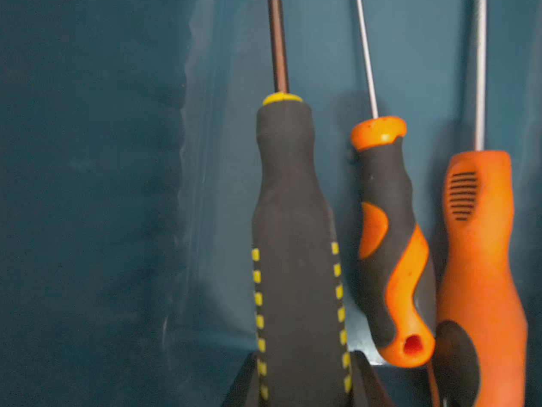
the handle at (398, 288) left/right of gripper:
Right
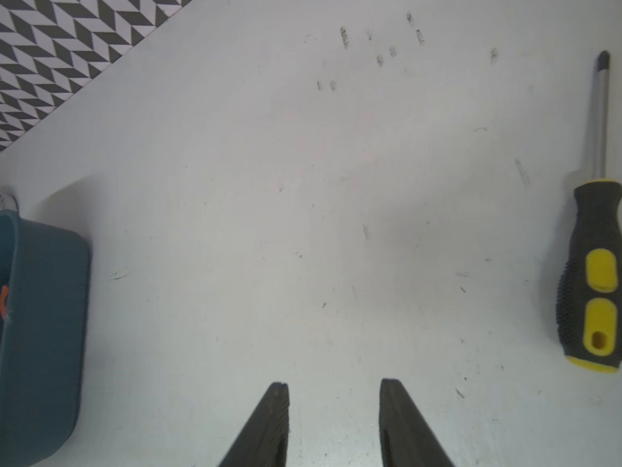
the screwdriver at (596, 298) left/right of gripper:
Right
